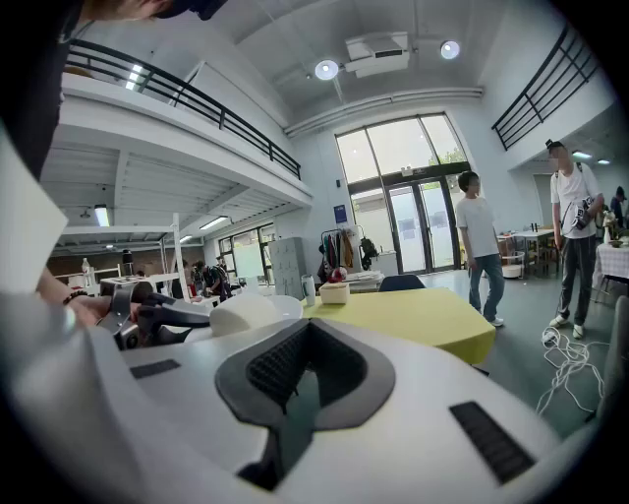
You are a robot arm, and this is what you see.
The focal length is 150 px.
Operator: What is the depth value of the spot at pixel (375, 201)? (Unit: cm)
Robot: 367.1 cm
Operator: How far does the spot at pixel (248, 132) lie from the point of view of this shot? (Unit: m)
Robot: 2.282 m
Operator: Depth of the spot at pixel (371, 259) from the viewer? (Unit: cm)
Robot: 327.2 cm
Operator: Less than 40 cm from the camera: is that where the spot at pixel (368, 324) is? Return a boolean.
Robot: False
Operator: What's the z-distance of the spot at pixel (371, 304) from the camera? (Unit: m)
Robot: 0.942 m
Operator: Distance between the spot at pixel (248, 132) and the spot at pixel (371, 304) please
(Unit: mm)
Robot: 3363 mm
